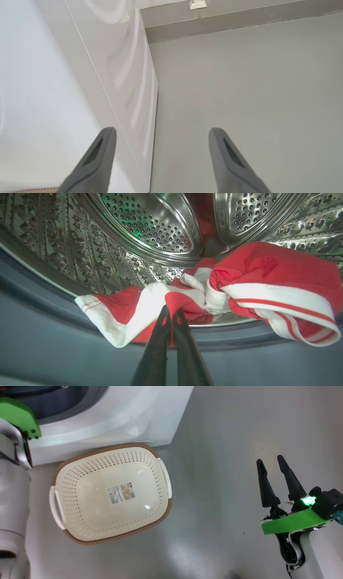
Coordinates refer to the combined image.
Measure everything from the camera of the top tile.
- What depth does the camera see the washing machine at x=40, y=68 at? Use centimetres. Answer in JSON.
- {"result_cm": 21.3}
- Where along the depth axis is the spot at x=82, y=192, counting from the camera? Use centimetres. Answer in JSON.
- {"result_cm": 6.6}
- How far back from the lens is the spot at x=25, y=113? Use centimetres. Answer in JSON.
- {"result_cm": 25.3}
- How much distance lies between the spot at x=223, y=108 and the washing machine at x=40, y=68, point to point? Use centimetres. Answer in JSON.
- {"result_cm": 45.3}
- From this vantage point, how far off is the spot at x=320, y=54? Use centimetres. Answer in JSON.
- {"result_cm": 66.0}
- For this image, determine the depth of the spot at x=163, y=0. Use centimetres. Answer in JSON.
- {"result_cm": 93.5}
